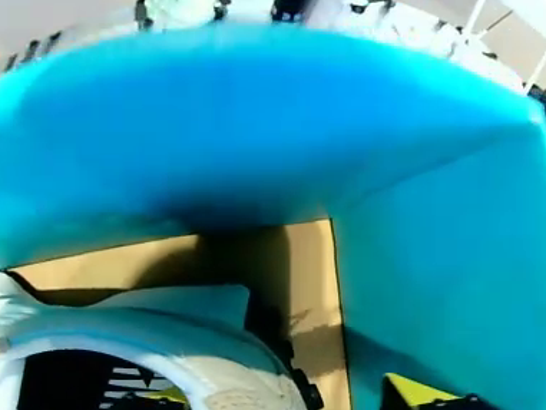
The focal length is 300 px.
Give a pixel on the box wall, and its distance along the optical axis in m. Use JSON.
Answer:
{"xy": [439, 230], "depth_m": 0.085}

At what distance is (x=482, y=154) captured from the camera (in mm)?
65

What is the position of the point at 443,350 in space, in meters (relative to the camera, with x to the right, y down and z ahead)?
(0.057, 0.047, 0.080)

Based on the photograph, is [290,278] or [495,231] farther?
[290,278]

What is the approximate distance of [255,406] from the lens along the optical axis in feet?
0.204

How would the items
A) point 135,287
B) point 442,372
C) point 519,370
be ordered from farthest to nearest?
point 135,287 → point 442,372 → point 519,370

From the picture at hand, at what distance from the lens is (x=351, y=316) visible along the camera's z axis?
151 millimetres

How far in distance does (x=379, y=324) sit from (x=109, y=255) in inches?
5.69

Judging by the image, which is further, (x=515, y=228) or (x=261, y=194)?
(x=261, y=194)

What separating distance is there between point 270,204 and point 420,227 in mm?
55

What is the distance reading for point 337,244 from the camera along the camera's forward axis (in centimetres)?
16.7

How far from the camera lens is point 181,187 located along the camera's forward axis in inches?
3.05

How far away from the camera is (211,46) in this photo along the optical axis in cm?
3.4

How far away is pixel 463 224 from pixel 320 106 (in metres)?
0.056

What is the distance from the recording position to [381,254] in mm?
121

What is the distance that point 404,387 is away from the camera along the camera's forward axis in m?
0.073

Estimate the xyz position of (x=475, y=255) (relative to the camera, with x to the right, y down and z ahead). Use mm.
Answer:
(56, 12, 69)

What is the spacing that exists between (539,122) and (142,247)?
17.3cm
